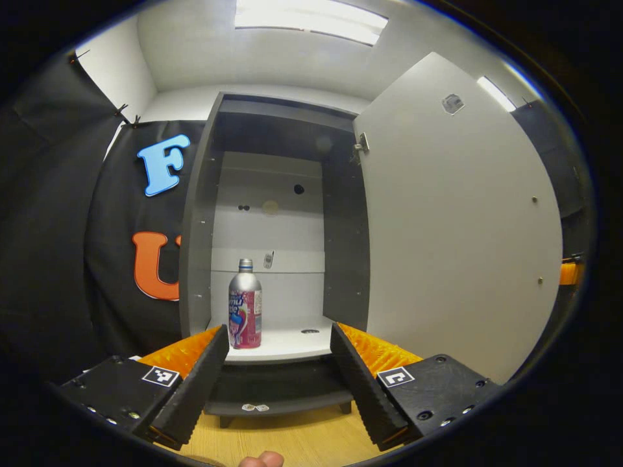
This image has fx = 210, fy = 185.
> What is the distance between the camera and the pink label at (x=246, y=305), in centimetres?
31.8cm
> Given the spot at pixel (x=320, y=89) and the spot at pixel (x=302, y=172), return the one closer to the camera.
The spot at pixel (x=302, y=172)
> How far away from the viewer does the spot at pixel (x=135, y=344) sit, in centimetres?
47.3cm
> What's the distance to the spot at pixel (x=145, y=233) from the camera position, in centimetres?
59.2cm
> Give me the range from the camera to the spot at pixel (x=243, y=343). Report lengths in centimetres.
30.9cm
